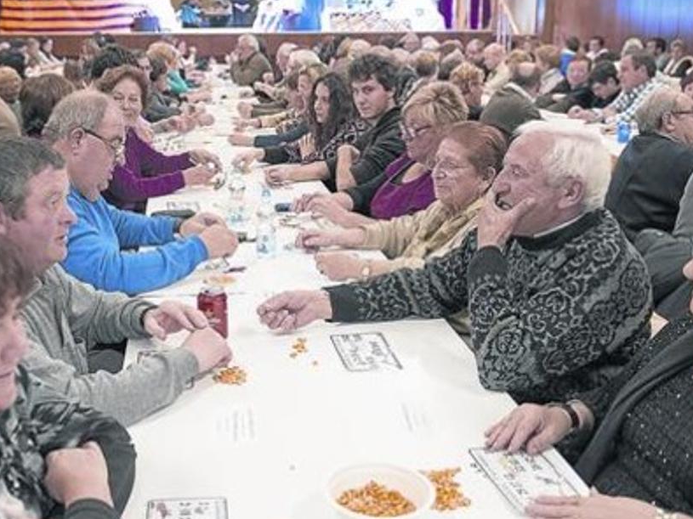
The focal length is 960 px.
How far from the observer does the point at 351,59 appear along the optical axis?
492 centimetres

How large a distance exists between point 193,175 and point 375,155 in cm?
84

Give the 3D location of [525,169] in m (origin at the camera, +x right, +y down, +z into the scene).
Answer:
(0.40, -0.20, 2.17)

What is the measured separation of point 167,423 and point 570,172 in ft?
3.37

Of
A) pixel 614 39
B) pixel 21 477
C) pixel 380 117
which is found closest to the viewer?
pixel 21 477

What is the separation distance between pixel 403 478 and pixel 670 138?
3125 mm

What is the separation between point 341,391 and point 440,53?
8.35 meters

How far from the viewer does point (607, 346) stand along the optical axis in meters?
2.06

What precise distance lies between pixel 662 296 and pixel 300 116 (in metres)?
3.57

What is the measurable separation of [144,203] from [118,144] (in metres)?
1.52

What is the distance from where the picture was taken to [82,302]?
2276 mm

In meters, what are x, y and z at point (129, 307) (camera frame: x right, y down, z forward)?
(-0.52, 0.11, 2.27)

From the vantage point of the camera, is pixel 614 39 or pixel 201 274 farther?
pixel 614 39

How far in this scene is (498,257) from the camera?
213 centimetres

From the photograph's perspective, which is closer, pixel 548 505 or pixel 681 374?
pixel 548 505

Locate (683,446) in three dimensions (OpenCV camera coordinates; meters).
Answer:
(0.59, 0.33, 1.72)

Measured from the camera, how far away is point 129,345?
2.25 metres

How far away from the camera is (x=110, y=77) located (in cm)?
411

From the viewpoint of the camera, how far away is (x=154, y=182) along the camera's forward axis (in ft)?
13.9

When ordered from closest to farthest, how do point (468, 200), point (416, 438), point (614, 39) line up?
1. point (416, 438)
2. point (468, 200)
3. point (614, 39)

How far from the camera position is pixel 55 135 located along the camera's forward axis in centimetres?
266

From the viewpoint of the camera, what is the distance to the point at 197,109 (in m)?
7.42

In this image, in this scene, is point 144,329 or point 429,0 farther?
point 429,0
